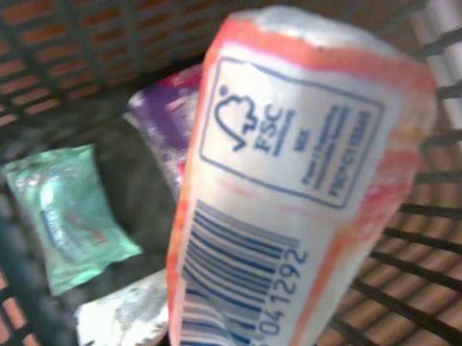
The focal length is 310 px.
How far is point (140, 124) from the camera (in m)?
0.272
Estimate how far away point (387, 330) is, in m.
0.204
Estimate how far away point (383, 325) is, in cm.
20.9
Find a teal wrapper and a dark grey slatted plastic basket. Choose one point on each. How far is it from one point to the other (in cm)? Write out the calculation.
Teal wrapper: pixel (53, 178), depth ≈ 25.3 cm
Dark grey slatted plastic basket: pixel (42, 62), depth ≈ 21.7 cm
Gap in the image plane ≈ 8.3 cm
Depth gap = 25.3 - 21.7 = 3.6 cm
Straight-line distance = √(gap in the image plane² + depth gap²) = √(8.3² + 3.6²) = 9.0 cm
